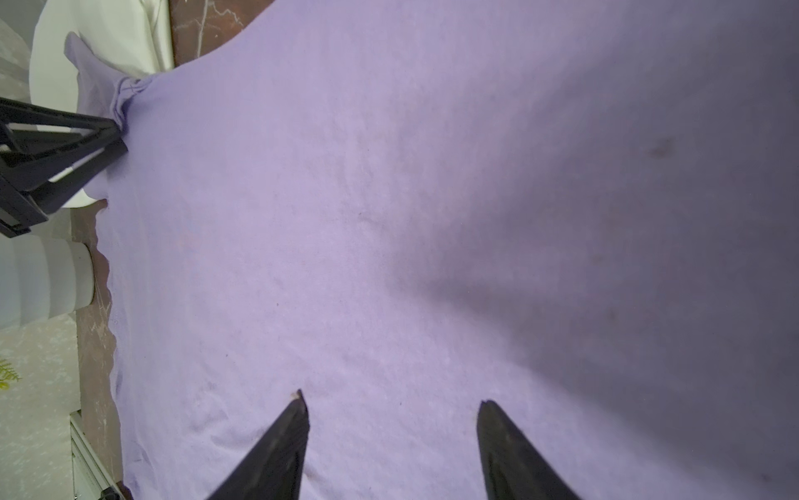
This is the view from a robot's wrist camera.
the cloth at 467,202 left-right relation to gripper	Right
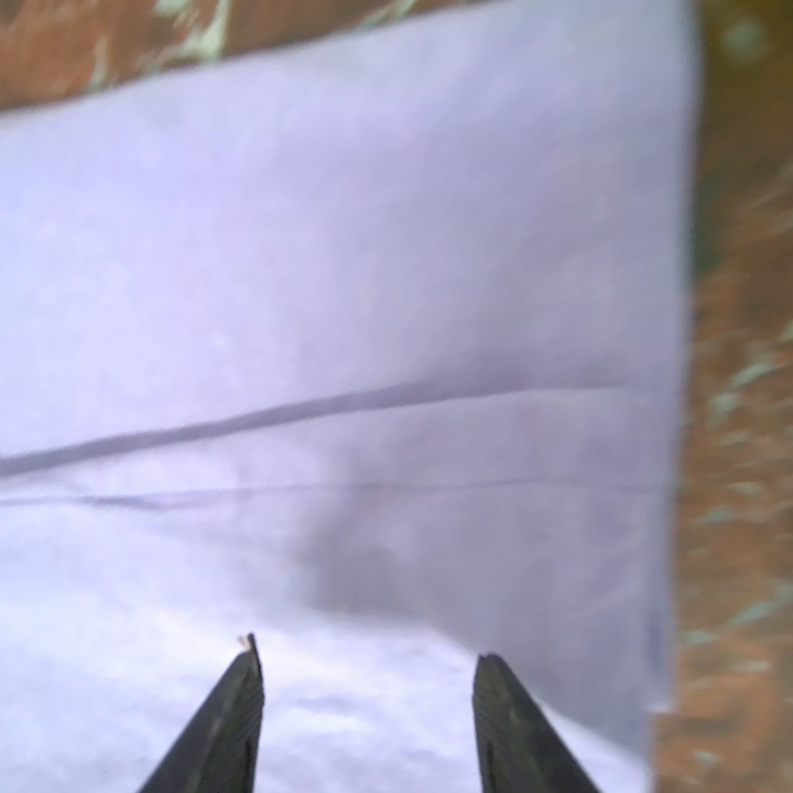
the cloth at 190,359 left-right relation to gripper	Left
